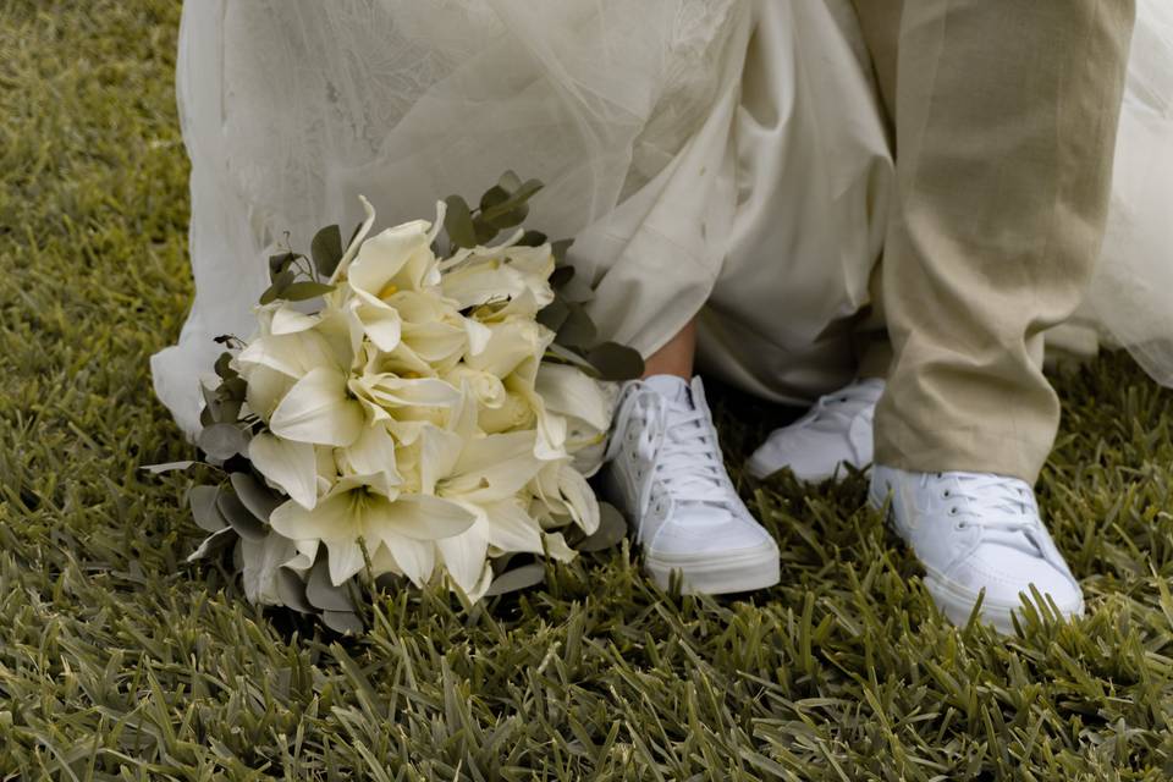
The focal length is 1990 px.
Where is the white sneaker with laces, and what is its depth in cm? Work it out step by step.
Pixel: (684, 493)
Edges: (631, 383), (731, 590)
Size in the image = √((731 - 631)² + (590 - 383)²) = 230 px
Actual size ≈ 19.1 cm
Distance from the camera = focal length × actual size / size in the image = 1990 × 19.1 / 230 = 165.3 cm
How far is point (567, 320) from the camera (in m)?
1.647
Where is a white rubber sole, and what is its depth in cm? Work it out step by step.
Pixel: (965, 595)
Edges: (868, 497), (1073, 617)
Size in the image = √((1073 - 868)² + (617 - 497)²) = 238 px
Actual size ≈ 18.5 cm
Distance from the camera = focal length × actual size / size in the image = 1990 × 18.5 / 238 = 154.7 cm
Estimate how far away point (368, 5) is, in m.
1.549
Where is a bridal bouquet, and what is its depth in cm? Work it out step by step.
Pixel: (409, 414)
Edges: (193, 557), (571, 286)
Size in the image = √((571 - 193)² + (557 - 286)²) = 465 px
Actual size ≈ 35.8 cm
Distance from the camera = focal length × actual size / size in the image = 1990 × 35.8 / 465 = 153.2 cm
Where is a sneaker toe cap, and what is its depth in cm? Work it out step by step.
Pixel: (1017, 579)
Edges: (956, 567), (1081, 594)
Size in the image = √((1081 - 956)² + (594 - 567)²) = 128 px
Actual size ≈ 10.0 cm
Distance from the camera = focal length × actual size / size in the image = 1990 × 10.0 / 128 = 155.5 cm
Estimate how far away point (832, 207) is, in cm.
178.7
